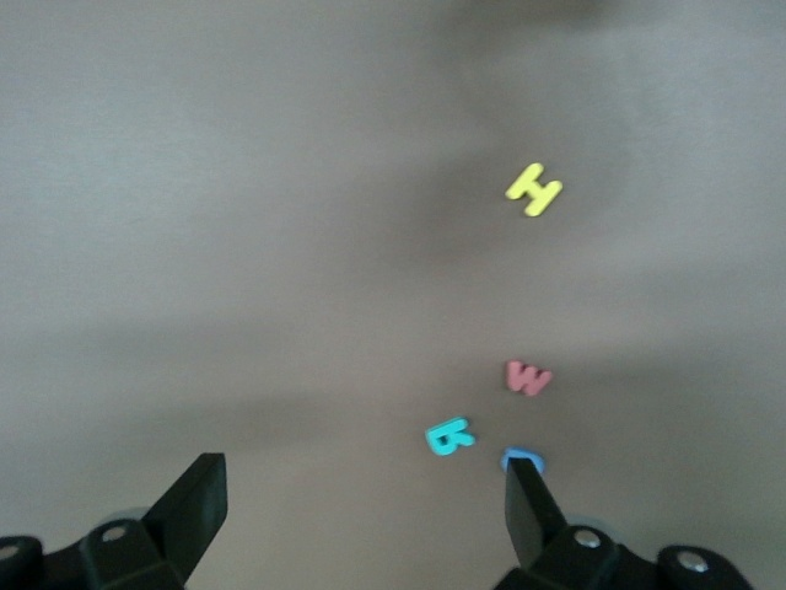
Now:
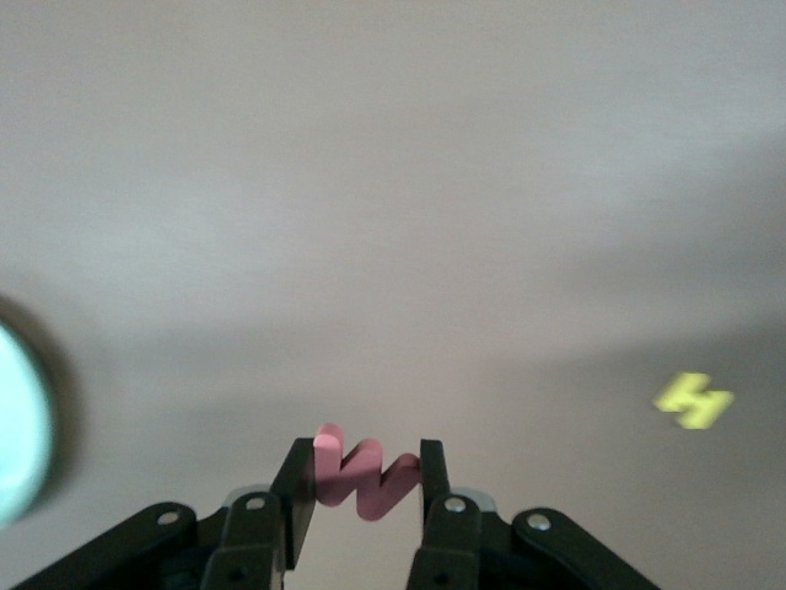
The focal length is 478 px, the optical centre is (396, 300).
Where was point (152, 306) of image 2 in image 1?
[20, 72]
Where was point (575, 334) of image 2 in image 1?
[440, 126]
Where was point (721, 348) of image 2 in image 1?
[566, 147]
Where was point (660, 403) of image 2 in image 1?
[511, 194]
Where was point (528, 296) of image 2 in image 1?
[399, 86]
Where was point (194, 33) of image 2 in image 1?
out of view
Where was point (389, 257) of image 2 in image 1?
[269, 37]
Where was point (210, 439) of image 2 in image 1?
[85, 218]
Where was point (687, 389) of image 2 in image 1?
[534, 180]
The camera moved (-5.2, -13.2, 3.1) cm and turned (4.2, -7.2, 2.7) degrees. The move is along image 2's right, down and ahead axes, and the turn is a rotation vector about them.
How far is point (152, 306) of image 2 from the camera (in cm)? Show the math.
In image 1: (20, 72)
Lens distortion: small
Without the rotation = (20, 72) rotated by (-4.2, 7.2, -2.7) degrees = (110, 145)
Shift in y = 145 - 306 = -161 px
Pixels from centre = 145 - 300 = -155 px
Depth = (focal length · move down - pixels from centre · move ahead) / shift = (478 · (-13.2) - (-155) · 3.1) / (-161) = (-6309.6 - (-480.5)) / (-161) = -5829.1 / (-161) = 36.2 cm
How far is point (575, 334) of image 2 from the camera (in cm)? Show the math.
In image 1: (440, 126)
Lens distortion: small
Without the rotation = (440, 126) rotated by (-4.2, 7.2, -2.7) degrees = (492, 159)
Shift in y = 159 - 334 = -175 px
Pixels from centre = 159 - 300 = -141 px
Depth = (focal length · move down - pixels from centre · move ahead) / shift = (478 · (-13.2) - (-141) · 3.1) / (-175) = (-6309.6 - (-437.1)) / (-175) = -5872.5 / (-175) = 33.6 cm
